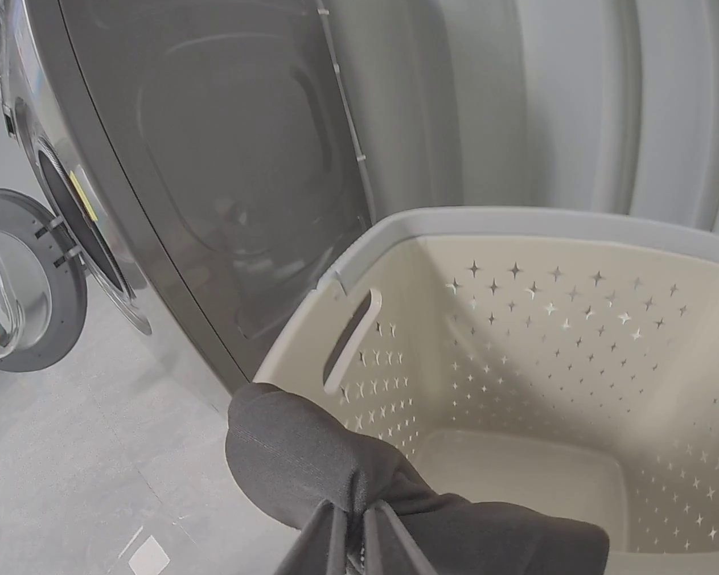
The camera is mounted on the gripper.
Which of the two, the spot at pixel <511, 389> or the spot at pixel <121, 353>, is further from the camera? the spot at pixel <121, 353>
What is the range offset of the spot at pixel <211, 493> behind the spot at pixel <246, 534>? 2.8 inches
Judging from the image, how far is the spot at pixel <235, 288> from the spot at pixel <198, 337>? 2.8 inches
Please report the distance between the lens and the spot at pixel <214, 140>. 11.3 inches
